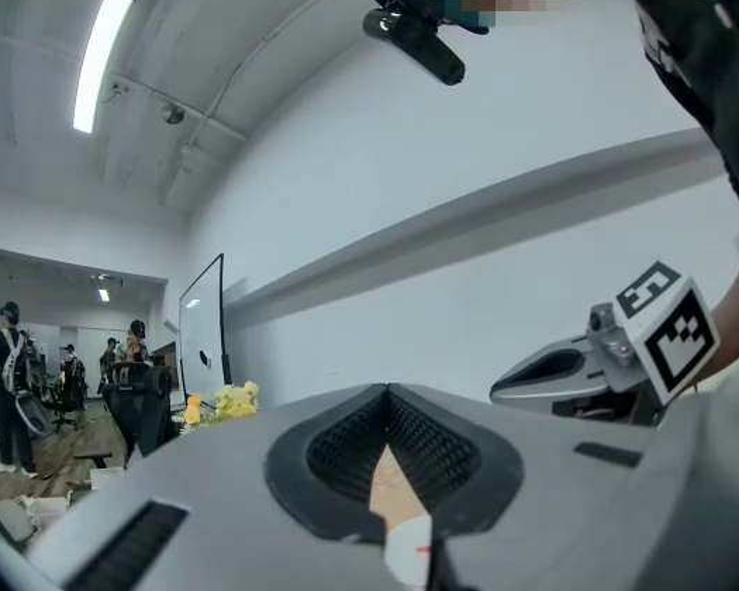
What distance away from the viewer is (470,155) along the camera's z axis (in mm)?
551

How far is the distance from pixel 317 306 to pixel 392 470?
0.78 m

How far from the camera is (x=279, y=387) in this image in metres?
1.23

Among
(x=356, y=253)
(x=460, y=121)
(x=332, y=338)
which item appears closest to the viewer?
(x=460, y=121)

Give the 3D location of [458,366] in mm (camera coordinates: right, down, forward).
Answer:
(308, 255, 698)

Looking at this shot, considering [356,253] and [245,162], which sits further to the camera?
[245,162]

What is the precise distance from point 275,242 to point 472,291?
0.97 m

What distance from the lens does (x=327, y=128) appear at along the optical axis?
92.9 cm

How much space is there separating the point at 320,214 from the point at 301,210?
5.72 inches

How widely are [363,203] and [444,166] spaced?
12.61 inches

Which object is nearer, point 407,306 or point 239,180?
point 407,306

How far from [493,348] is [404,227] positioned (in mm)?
516

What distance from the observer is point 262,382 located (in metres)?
1.33

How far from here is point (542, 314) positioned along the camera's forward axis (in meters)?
0.56

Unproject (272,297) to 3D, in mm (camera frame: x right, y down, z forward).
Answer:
(-611, 19, 1284)

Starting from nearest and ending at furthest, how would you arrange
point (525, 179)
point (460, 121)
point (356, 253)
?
point (525, 179) < point (460, 121) < point (356, 253)

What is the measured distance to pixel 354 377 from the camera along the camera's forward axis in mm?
934

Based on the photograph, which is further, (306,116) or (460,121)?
(306,116)

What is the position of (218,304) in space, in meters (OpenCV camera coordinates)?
(-0.823, 0.062, 1.040)

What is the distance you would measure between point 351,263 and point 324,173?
450 millimetres

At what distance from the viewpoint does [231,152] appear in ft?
5.49

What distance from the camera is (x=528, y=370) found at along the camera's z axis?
6.65 inches

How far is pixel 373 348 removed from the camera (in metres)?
0.89
